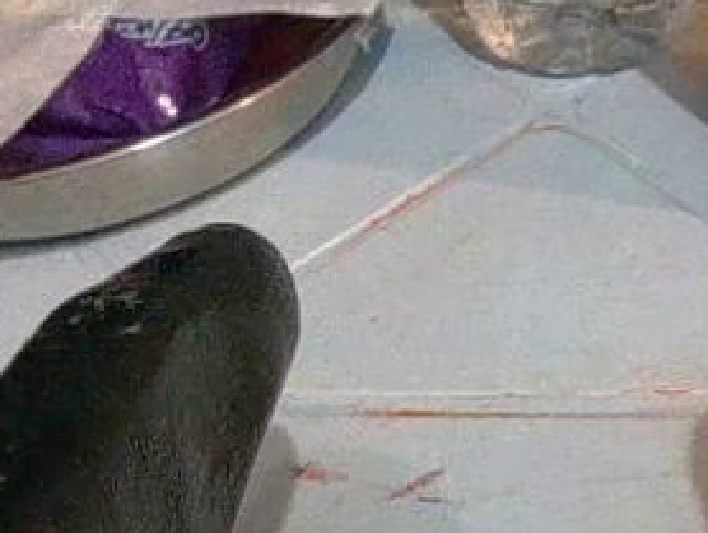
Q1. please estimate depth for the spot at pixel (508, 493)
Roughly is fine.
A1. approximately 16 cm

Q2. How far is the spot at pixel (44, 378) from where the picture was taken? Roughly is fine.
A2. approximately 7 cm

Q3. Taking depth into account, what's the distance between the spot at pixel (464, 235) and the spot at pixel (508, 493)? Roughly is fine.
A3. approximately 7 cm

